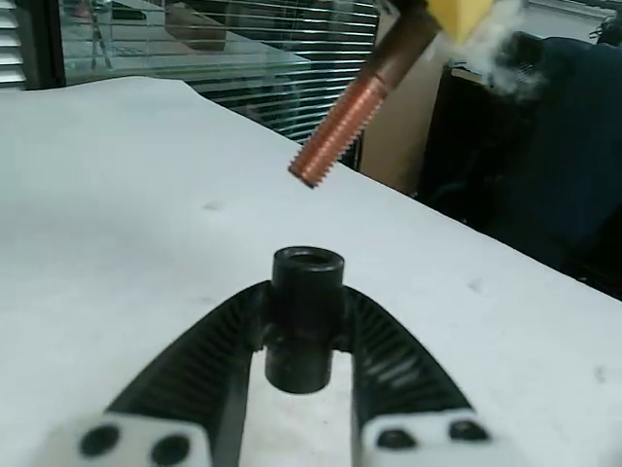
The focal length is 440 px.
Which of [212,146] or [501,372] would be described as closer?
[501,372]

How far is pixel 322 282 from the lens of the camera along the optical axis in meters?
0.119

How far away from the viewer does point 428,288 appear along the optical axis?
1.225ft

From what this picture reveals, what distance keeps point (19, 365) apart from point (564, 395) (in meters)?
0.335

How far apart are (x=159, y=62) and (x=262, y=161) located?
493mm

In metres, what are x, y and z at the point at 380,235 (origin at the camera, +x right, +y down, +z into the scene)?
(0.060, 0.002, 0.437)

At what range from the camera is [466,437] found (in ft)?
0.251

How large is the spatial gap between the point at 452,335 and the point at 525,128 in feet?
0.928

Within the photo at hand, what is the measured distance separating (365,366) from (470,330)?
0.866 feet

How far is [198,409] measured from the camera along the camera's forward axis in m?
0.084

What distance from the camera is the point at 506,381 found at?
0.968ft

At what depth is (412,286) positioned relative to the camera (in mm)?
372

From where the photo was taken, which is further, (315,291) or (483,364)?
(483,364)

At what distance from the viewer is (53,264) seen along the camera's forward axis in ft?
1.037

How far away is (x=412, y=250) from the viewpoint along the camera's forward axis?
16.67 inches

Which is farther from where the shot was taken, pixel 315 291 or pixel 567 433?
pixel 567 433

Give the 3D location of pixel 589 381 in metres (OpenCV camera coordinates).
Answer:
(0.190, 0.104, 0.310)

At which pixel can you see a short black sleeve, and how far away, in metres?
(306, 268), 0.118 metres
